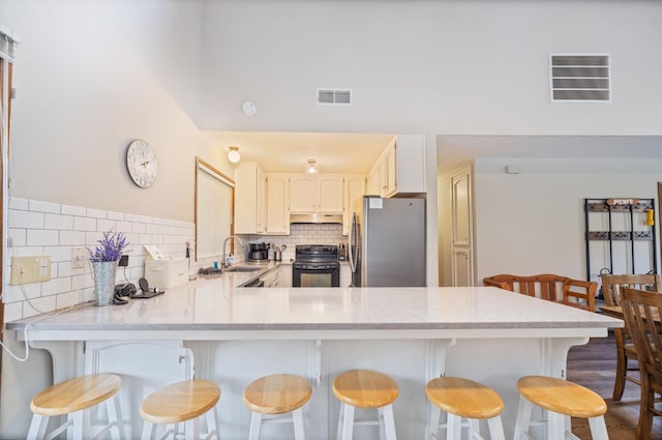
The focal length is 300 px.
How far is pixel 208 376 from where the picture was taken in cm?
146

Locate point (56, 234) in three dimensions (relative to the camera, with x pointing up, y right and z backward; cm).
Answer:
(-6, -119, -131)

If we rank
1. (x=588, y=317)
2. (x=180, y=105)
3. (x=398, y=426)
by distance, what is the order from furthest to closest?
1. (x=180, y=105)
2. (x=398, y=426)
3. (x=588, y=317)

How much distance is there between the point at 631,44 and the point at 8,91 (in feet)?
16.0

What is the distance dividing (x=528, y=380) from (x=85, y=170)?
229cm

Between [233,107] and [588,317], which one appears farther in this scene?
[233,107]

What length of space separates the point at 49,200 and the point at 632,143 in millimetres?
4969

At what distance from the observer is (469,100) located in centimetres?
311

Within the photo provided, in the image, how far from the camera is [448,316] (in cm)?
127

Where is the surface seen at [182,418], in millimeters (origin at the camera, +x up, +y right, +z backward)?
(-678, -507, -1028)

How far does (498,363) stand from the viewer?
1546mm

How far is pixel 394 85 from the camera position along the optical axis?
311 centimetres

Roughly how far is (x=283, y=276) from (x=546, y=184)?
3.96 meters

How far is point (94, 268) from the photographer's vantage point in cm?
143

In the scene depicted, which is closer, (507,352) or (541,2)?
(507,352)

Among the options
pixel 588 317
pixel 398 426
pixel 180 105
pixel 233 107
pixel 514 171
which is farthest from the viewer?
pixel 514 171

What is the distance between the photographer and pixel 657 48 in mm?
3088

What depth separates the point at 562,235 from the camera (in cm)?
430

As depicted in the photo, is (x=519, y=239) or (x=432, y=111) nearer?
(x=432, y=111)

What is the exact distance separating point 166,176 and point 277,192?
2.32m

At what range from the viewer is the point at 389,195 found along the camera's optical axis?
3264 mm

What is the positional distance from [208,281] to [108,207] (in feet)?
3.11

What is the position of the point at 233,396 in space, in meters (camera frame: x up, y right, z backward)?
(-0.86, -0.48, -1.47)
